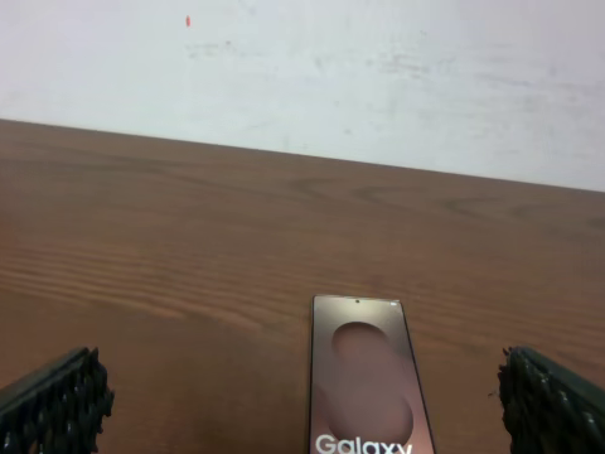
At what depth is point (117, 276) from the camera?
0.355 metres

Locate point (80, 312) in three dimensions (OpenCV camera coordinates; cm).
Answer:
(-17.3, 6.6, 31.6)

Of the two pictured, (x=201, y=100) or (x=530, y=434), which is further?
(x=201, y=100)

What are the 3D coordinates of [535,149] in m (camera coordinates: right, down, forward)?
(0.338, -0.113, 0.591)

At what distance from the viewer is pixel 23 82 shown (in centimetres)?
59.5

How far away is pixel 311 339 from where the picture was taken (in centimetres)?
31.2

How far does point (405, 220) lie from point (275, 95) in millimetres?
256

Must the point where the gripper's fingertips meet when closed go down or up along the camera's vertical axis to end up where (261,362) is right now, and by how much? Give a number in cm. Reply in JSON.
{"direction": "down", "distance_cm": 6.3}

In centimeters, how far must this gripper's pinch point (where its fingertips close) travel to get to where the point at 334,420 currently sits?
18.3

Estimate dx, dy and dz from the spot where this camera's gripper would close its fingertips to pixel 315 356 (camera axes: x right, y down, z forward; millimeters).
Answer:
(11, 60, 201)

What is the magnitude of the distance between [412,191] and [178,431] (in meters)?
0.417

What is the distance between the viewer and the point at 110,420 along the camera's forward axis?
9.69 inches

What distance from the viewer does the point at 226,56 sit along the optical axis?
557 mm

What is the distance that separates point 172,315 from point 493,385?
0.247 metres

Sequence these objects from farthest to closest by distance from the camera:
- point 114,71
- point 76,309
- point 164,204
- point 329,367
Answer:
1. point 114,71
2. point 164,204
3. point 76,309
4. point 329,367

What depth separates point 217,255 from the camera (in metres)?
0.394

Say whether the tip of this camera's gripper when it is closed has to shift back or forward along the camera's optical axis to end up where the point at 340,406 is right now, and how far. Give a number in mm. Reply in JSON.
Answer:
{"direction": "forward", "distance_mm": 166}

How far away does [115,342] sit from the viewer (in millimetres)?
296

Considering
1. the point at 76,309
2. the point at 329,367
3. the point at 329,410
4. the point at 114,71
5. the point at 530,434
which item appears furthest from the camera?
the point at 114,71

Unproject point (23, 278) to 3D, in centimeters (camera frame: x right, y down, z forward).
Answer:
(-23.6, 4.3, 34.2)

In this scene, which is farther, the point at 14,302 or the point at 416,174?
the point at 416,174

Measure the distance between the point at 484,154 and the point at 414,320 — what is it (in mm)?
361

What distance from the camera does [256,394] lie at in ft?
0.889

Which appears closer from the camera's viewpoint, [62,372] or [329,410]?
[62,372]

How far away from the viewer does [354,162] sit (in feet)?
2.016

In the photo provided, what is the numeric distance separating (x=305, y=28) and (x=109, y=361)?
17.76 inches

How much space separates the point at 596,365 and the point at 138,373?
347 mm
